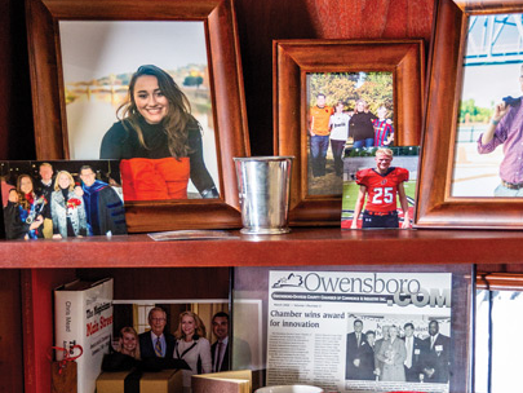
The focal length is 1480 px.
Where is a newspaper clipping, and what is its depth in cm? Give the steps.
Location: (360, 332)
Endpoints: (267, 327), (451, 339)
Apparent size = √((451 − 267)² + (339 − 327)²) = 184 px
Actual size ≈ 23.2 cm
Distance from the camera = focal length × actual size / apparent size = 1480 × 23.2 / 184 = 186.6 cm
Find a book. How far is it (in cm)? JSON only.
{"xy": [87, 357], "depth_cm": 183.5}
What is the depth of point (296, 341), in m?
1.883
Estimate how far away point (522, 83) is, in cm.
177.8
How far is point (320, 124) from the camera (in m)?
1.838
